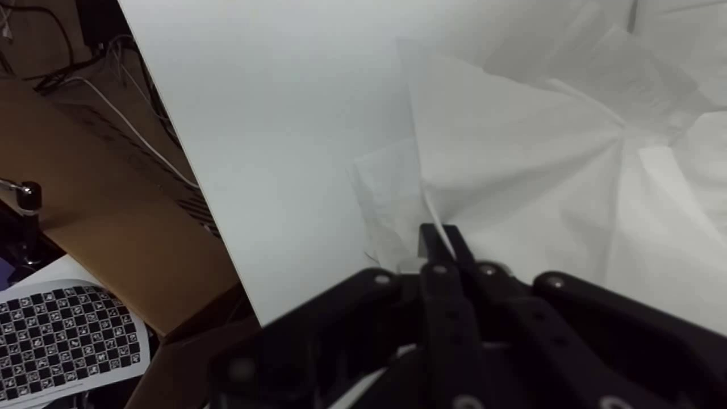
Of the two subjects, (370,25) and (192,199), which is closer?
(370,25)

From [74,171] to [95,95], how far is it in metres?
0.360

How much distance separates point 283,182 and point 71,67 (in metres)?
1.166

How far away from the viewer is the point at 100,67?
3.758 feet

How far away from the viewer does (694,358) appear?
9.2 cm

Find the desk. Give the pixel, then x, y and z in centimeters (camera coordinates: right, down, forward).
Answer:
[272,125], at (-7.3, -6.3, 32.5)

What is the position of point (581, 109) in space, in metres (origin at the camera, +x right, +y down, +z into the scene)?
(0.128, -0.057, 0.246)

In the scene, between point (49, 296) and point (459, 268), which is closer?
point (459, 268)

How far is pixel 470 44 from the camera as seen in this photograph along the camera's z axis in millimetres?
280

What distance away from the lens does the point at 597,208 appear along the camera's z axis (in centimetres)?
25.6

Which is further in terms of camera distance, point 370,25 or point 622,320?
point 370,25

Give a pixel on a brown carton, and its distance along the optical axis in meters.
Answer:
[107,216], 0.845 meters

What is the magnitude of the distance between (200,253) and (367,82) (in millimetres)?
711

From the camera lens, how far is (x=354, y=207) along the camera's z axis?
0.319 meters

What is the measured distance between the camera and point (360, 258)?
32.4 cm

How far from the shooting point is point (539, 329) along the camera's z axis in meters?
0.093

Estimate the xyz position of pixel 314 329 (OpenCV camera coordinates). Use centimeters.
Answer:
(-1.2, 2.9, 9.8)

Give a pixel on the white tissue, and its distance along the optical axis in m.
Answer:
[512, 142], 0.226 m

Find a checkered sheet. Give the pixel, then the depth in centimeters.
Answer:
[62,335], 72.7 centimeters

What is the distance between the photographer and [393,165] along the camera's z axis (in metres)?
0.306

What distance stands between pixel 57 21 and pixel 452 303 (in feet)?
4.757
